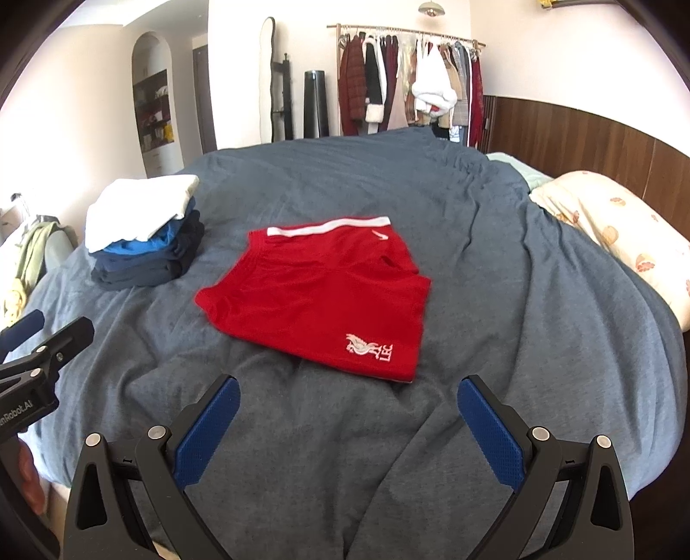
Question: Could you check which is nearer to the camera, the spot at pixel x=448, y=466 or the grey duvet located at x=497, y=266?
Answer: The spot at pixel x=448, y=466.

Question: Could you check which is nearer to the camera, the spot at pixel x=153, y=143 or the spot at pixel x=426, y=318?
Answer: The spot at pixel x=426, y=318.

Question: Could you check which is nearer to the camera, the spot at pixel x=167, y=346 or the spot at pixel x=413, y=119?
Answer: The spot at pixel x=167, y=346.

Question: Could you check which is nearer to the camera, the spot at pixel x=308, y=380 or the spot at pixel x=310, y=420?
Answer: The spot at pixel x=310, y=420.

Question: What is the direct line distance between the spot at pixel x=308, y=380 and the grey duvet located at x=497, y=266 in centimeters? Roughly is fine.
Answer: 36 cm.

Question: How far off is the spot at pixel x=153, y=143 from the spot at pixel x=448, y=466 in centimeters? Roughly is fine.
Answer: 448 cm.

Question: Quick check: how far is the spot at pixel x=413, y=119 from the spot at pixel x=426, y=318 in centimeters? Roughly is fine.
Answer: 157 cm.

